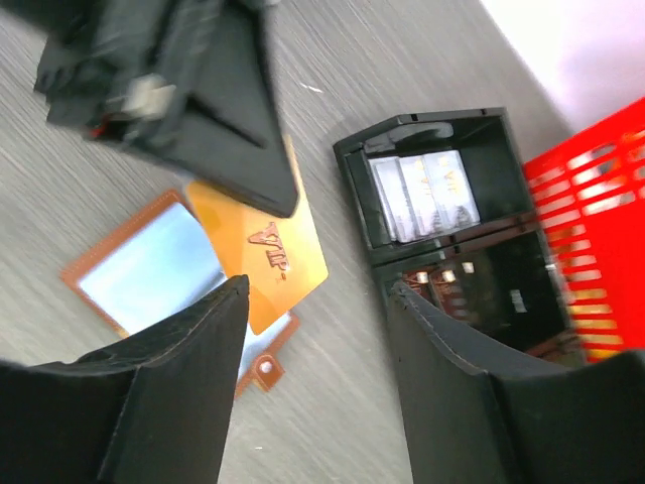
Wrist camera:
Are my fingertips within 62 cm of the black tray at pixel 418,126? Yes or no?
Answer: Yes
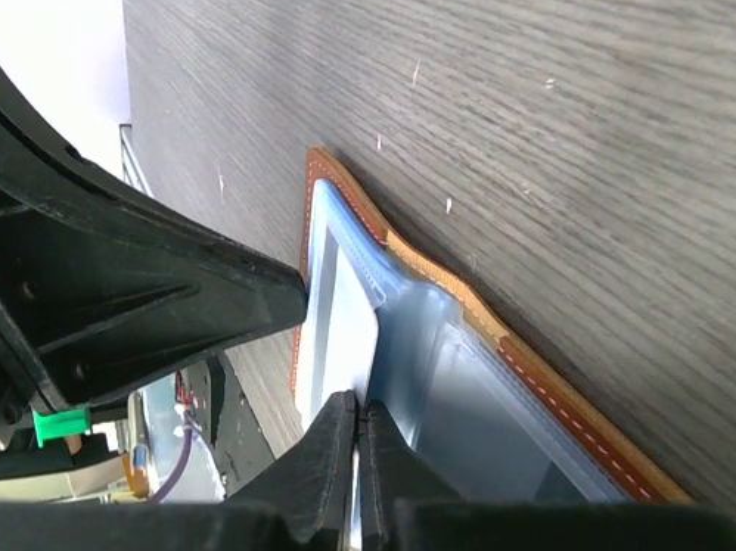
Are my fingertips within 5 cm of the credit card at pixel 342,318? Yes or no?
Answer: Yes
